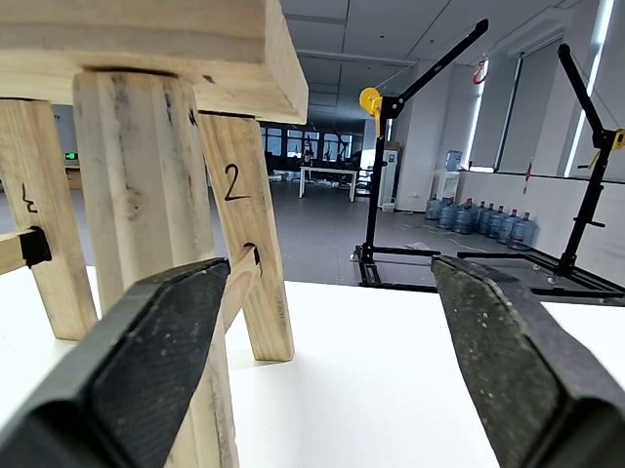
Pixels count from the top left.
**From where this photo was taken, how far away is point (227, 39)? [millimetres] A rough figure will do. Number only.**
81

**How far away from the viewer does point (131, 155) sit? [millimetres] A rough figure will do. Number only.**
96

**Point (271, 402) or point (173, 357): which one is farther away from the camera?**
point (271, 402)

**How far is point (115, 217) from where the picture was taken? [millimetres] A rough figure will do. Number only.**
100

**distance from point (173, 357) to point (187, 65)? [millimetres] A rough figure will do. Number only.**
83

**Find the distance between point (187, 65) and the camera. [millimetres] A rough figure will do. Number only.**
89

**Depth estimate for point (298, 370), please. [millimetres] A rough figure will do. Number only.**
273

